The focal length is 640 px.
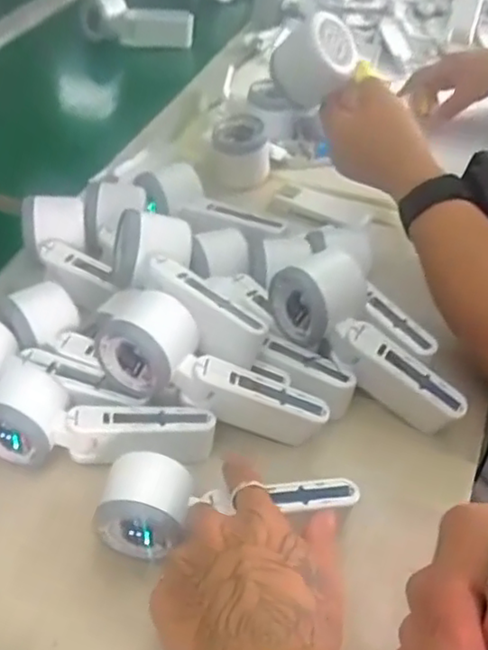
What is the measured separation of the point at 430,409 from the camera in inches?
18.77

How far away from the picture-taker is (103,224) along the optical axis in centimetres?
61.0

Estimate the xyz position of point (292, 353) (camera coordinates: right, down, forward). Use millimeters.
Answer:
(36, 26, 498)

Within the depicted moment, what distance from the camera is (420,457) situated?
1.577 feet

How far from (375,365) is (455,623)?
30.8 cm

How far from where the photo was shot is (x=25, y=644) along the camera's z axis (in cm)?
34.7

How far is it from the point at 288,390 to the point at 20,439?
0.624 ft

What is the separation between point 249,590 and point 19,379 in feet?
0.821

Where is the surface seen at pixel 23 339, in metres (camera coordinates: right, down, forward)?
(-0.168, 0.014, 0.488)

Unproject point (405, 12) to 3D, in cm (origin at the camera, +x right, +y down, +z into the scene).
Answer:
(22.6, -42.7, 107.2)

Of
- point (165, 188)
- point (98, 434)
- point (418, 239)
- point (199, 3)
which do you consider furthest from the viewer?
point (199, 3)

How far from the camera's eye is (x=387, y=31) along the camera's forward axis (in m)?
1.022

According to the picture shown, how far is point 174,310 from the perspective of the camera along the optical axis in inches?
18.36

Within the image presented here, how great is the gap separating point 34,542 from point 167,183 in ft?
1.211

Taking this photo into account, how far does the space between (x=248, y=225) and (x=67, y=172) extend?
0.725m

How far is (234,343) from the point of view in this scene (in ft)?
1.526

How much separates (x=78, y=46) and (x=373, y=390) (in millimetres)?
780

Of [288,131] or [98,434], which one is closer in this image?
[98,434]

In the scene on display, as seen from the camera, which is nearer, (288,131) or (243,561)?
(243,561)

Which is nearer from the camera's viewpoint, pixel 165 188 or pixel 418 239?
pixel 418 239

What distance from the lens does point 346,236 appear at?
59.5 centimetres

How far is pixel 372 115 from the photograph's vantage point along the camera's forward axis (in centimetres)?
59.9

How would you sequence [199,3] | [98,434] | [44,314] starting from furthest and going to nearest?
[199,3]
[44,314]
[98,434]
